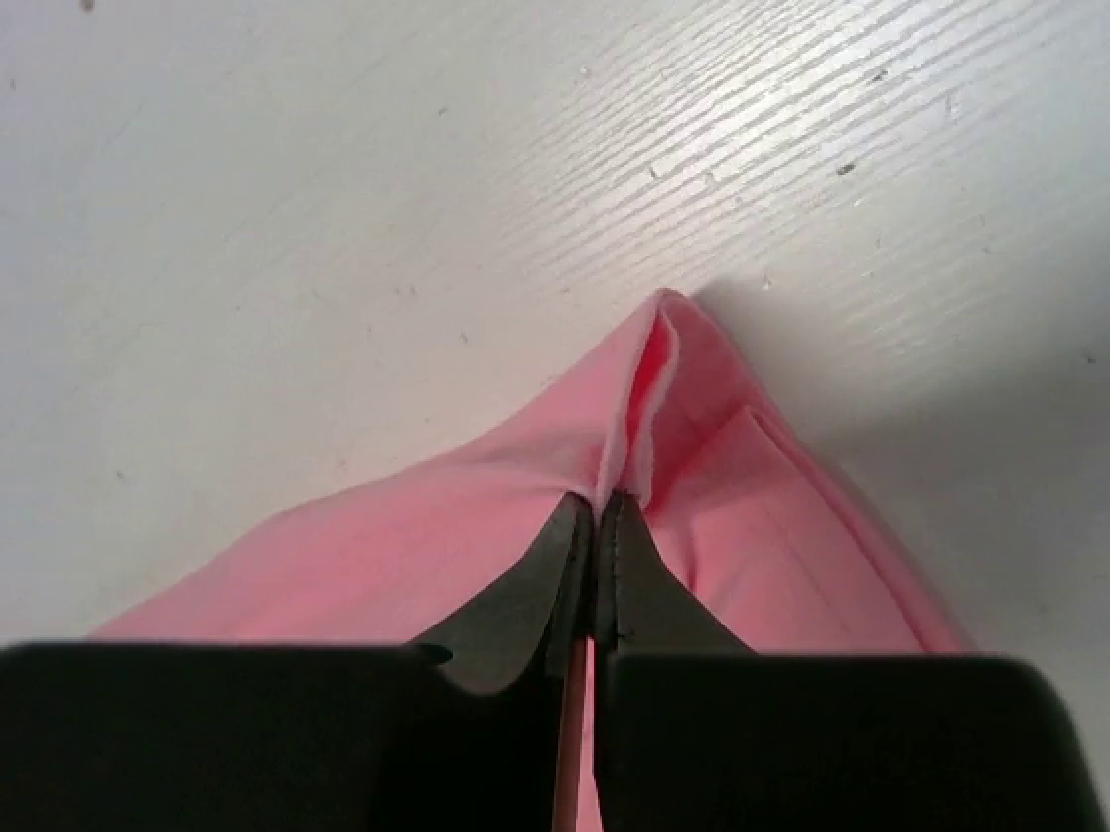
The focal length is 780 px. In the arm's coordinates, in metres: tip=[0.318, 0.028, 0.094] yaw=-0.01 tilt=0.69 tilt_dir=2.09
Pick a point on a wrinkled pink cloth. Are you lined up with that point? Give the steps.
Wrinkled pink cloth: at (660, 417)
Spot straight below the gripper: (719, 409)
Gap right in the picture: about -0.015 m
Gap up in the picture: about -0.002 m
Picture right, in the arm's axes = (cos(yaw), sin(yaw)) = (cos(-0.01), sin(-0.01)) = (1.000, -0.010)
Picture up, in the arm's axes = (-sin(yaw), cos(yaw)) = (0.010, 1.000)
Move = gap right * picture right + gap up * picture up = -0.015 * (1.000, -0.010) + (-0.002) * (0.010, 1.000) = (-0.015, -0.002) m
New position = tip + move = (0.318, 0.028) + (-0.015, -0.002) = (0.303, 0.026) m
Length of the move = sqrt((-0.015)^2 + (-0.002)^2) = 0.015 m
Lined up (within 0.02 m)? 0.015 < 0.02, so yes
